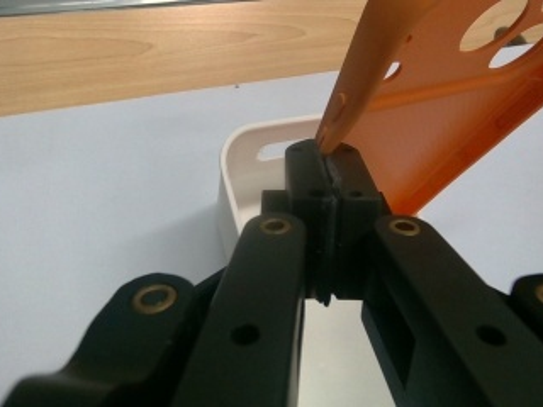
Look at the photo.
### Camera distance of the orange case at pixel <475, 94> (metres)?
About 0.131 metres

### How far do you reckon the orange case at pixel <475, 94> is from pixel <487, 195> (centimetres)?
About 22.4 centimetres

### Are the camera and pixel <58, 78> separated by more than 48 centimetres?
No

